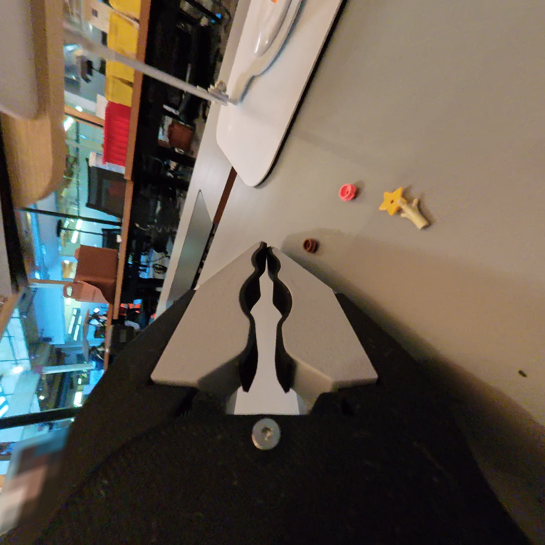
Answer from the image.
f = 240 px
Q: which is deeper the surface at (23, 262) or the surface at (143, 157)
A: surface at (143, 157)
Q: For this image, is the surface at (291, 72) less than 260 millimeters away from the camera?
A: Yes.
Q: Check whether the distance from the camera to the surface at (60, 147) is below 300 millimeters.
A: Yes.
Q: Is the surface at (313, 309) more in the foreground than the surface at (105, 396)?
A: No.
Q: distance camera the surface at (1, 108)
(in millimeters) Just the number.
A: 100
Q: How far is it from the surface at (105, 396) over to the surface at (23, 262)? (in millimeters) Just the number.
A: 163
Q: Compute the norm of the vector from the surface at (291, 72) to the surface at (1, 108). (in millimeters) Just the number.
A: 153
